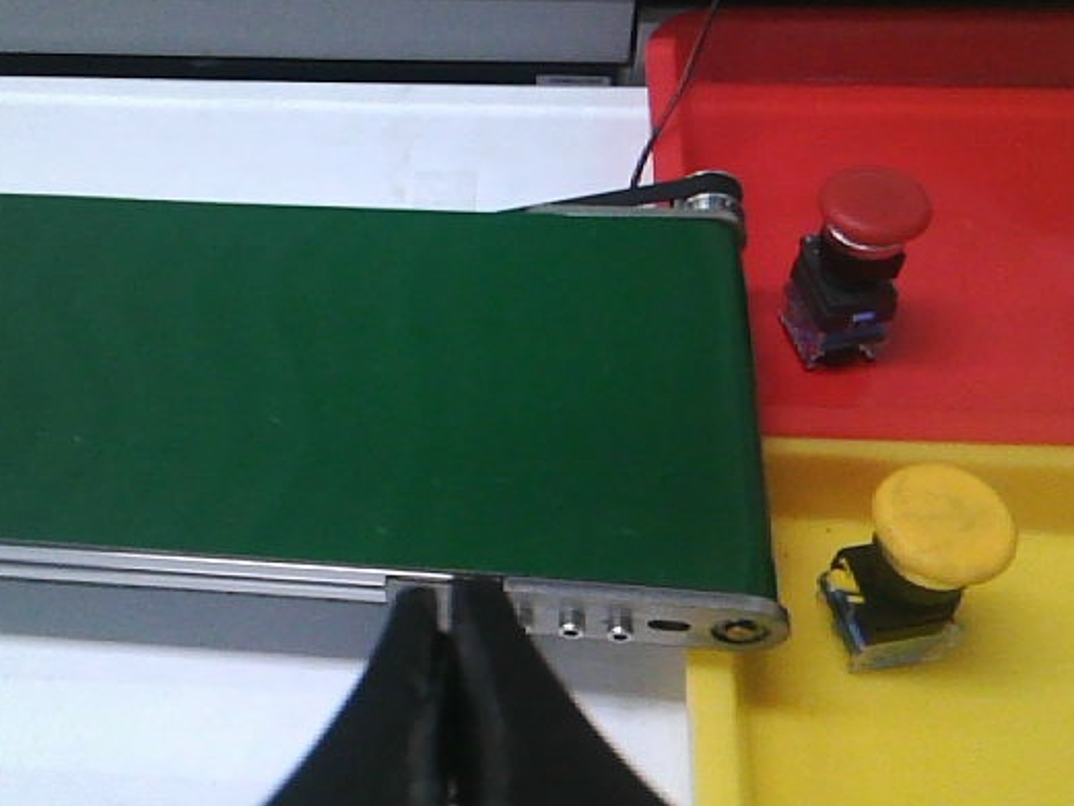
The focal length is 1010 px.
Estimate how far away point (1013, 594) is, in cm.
35.1
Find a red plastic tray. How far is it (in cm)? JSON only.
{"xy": [980, 102], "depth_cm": 50.1}
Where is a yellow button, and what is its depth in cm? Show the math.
Pixel: (945, 524)
Endpoints: (881, 543), (1004, 506)
Apparent size = √((1004 - 881)² + (543 - 506)²) = 128 px
Real size ≈ 3.6 cm
Distance from the camera = focal length × real size / apparent size = 1010 × 3.6 / 128 = 28.4 cm
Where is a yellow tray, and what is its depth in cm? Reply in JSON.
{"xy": [949, 780], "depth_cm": 31.4}
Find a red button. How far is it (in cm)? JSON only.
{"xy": [875, 205], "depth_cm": 35.9}
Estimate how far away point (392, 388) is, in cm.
33.2
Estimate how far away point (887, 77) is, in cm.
50.7
